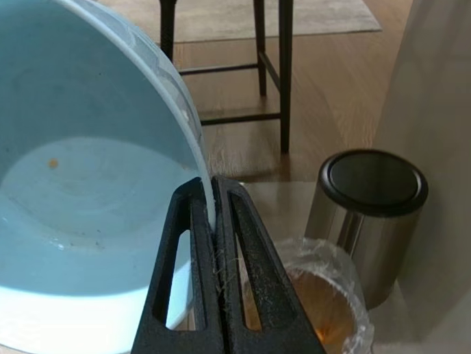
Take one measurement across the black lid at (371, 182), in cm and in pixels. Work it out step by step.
Physical size ≈ 20.1 cm
Opposite edges: (320, 172), (426, 193)
Size in pixels = sqrt((426 - 320)^2 + (193 - 172)^2) = 108 px
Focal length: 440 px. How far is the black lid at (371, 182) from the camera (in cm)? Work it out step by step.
Depth = focal length * physical size / size in pixels = 440 * 20.1 / 108 = 81.9 cm
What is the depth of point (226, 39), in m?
2.123
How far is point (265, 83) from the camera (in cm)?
171.7
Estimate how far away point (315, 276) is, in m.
0.720
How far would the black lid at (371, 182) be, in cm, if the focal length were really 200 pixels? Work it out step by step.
Depth = focal length * physical size / size in pixels = 200 * 20.1 / 108 = 37.2 cm
